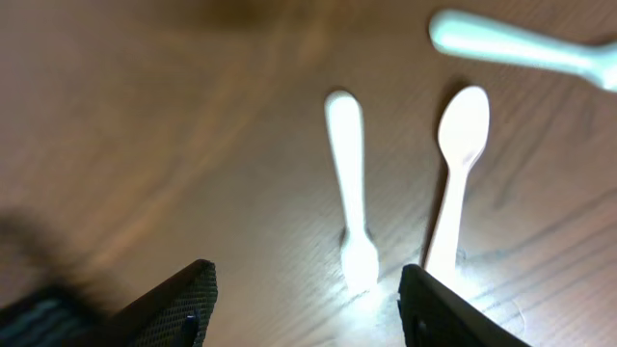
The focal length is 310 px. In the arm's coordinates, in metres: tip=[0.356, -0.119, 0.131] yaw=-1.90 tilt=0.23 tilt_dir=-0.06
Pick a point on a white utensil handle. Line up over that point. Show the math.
White utensil handle: pixel (469, 37)
Going straight down, the gripper lands at: (318, 180)
Gap right in the picture ≈ 0.096 m
Gap up in the picture ≈ 0.099 m
Picture right, in the arm's axes = (cos(yaw), sin(yaw)) = (cos(-1.90), sin(-1.90)) = (-0.323, -0.946)
Picture up, in the arm's axes = (-sin(yaw), cos(yaw)) = (0.946, -0.323)
Move = gap right * picture right + gap up * picture up = 0.096 * (-0.323, -0.946) + 0.099 * (0.946, -0.323) = (0.063, -0.123) m
Target = tip + move = (0.356, -0.119) + (0.063, -0.123) = (0.419, -0.242) m
Length of the move = sqrt(0.063^2 + (-0.123)^2) = 0.138 m
Already lined up (within 0.02 m)? 0.138 >= 0.02, so no
